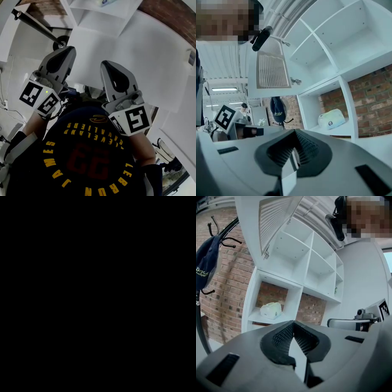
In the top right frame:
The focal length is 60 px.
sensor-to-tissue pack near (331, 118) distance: 31.2 cm
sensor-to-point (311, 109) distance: 46.9 cm
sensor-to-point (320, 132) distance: 31.0 cm
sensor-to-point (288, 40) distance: 56.3 cm
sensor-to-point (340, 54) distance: 36.6 cm
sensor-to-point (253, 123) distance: 189.9 cm
